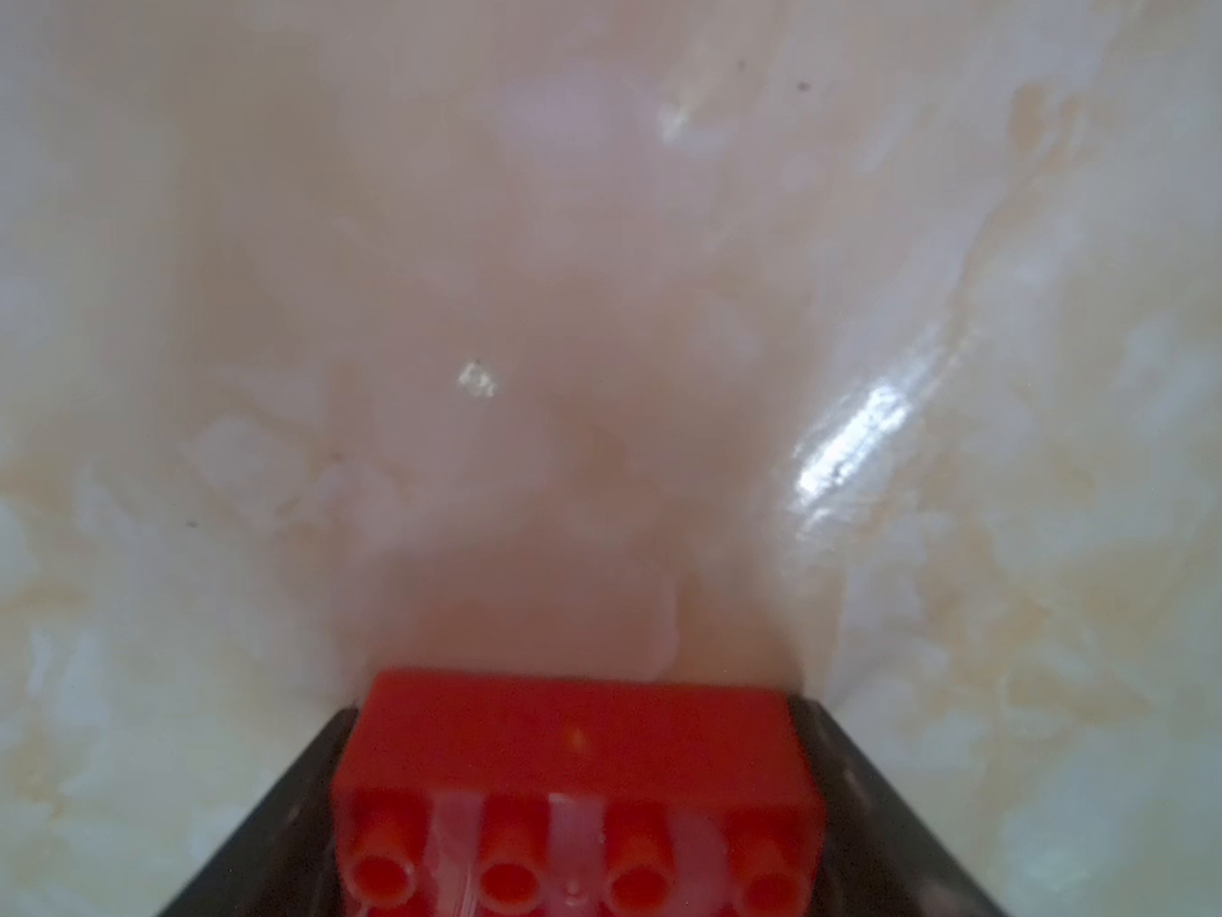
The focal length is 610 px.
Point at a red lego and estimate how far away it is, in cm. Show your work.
Position in the image: (560, 817)
Opposite edges: (334, 814), (824, 814)
Apparent size = 824 − 334 = 490 px
True size ≈ 6.1 cm
Distance from the camera = focal length × true size / apparent size = 610 × 6.1 / 490 = 7.6 cm
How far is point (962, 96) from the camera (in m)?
0.072
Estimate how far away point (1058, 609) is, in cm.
9.0
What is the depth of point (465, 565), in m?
0.092
